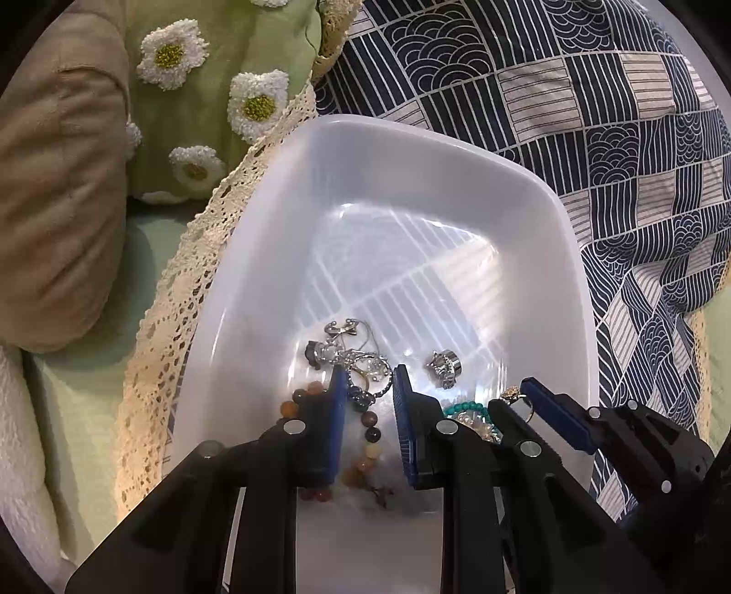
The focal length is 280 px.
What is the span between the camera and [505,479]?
0.061 m

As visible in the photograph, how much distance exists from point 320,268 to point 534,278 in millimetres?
161

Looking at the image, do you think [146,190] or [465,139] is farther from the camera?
[465,139]

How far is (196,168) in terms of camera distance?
14.8cm

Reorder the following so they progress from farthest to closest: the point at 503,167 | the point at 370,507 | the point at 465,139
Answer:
the point at 465,139 → the point at 503,167 → the point at 370,507

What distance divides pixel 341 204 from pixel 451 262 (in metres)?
0.100

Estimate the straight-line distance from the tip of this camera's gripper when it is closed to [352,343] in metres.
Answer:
0.052

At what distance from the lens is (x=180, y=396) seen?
0.298 feet

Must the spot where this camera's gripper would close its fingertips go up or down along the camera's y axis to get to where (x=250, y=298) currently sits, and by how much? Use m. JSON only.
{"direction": "up", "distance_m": 0.037}

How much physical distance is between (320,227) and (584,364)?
0.206m

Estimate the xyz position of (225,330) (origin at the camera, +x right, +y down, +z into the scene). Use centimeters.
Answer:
(-5.7, 1.1, 10.5)

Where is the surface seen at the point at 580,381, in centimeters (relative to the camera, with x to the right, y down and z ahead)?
(12.8, 4.6, 12.6)

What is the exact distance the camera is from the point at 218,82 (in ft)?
0.333

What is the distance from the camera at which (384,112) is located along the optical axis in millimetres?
194

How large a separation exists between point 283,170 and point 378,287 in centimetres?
10.2

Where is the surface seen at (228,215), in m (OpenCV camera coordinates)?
(-0.079, -0.051, 0.144)

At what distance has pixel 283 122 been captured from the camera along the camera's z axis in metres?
0.141

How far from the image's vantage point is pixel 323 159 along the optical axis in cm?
17.9

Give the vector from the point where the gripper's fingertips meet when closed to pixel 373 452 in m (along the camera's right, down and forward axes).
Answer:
(0.005, 0.055, 0.022)

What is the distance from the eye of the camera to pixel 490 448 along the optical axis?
0.225 ft

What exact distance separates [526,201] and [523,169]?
27 millimetres

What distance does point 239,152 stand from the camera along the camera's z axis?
0.458 feet

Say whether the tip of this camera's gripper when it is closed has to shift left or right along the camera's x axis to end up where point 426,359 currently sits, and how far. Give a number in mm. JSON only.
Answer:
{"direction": "right", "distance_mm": 41}

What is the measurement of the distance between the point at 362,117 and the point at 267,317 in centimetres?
15.5

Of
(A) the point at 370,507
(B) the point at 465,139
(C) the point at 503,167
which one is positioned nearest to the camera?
(A) the point at 370,507

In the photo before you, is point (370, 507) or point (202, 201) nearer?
point (370, 507)

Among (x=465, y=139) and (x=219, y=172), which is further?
(x=465, y=139)
